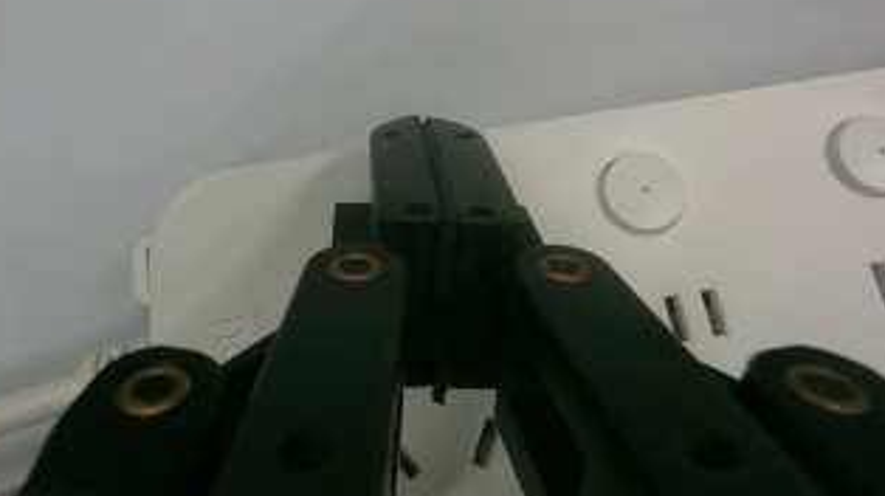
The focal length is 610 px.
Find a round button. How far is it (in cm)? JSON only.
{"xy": [641, 187], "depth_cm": 10.8}
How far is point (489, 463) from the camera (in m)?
0.10
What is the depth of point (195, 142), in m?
0.15
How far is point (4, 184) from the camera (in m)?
0.15
